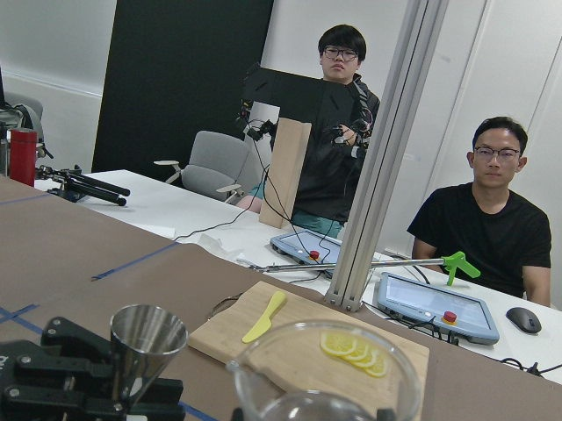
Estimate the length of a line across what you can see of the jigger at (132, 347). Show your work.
Physical span ≈ 4.1 cm
Edge pixels: (111, 329), (161, 371)
Span in pixels = sqrt((161 - 111)^2 + (371 - 329)^2) = 65 px
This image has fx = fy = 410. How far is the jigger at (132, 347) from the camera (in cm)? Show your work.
Distance from the camera = focal length * physical span / span in pixels = 410 * 4.1 / 65 = 25.9 cm
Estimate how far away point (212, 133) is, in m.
2.699
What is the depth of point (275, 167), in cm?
147.1
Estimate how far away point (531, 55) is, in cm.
222.7
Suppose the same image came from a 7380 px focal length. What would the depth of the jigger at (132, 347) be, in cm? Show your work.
Distance from the camera = focal length * physical span / span in pixels = 7380 * 4.1 / 65 = 465.5 cm
